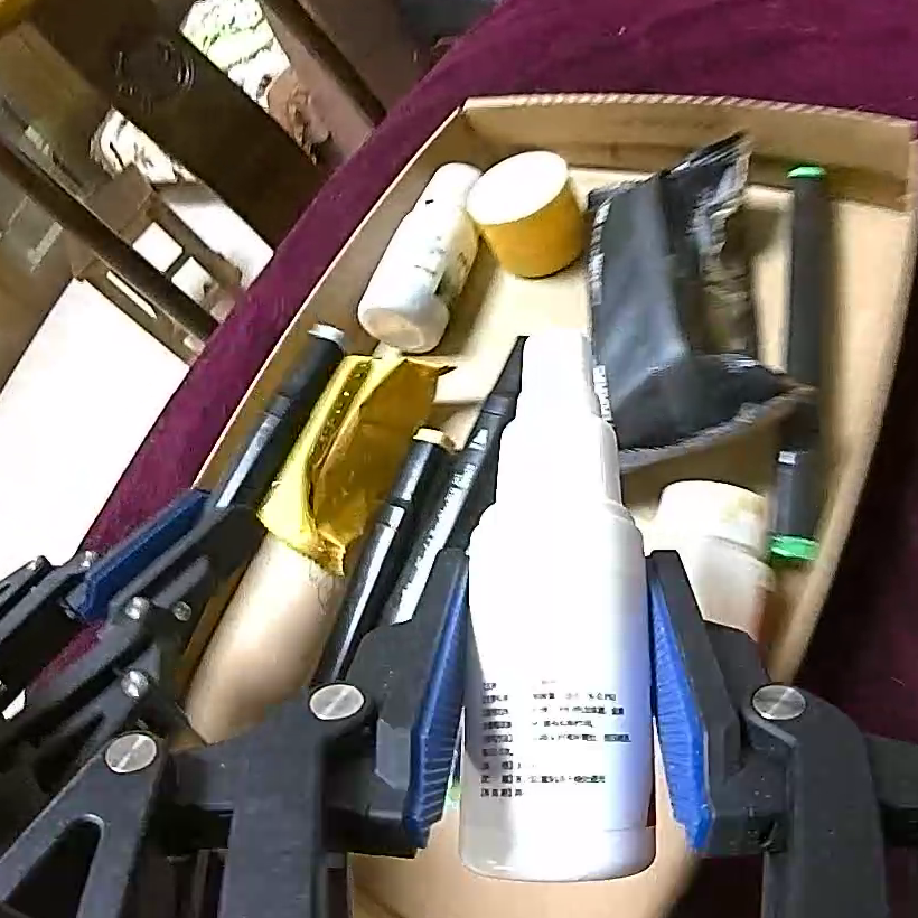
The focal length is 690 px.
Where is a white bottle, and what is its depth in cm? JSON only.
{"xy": [560, 618], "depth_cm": 9.6}
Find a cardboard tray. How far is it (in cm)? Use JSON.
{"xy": [868, 293], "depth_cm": 20.7}
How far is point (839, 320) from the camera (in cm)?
20.5
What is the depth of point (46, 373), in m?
1.939
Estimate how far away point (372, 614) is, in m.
0.194
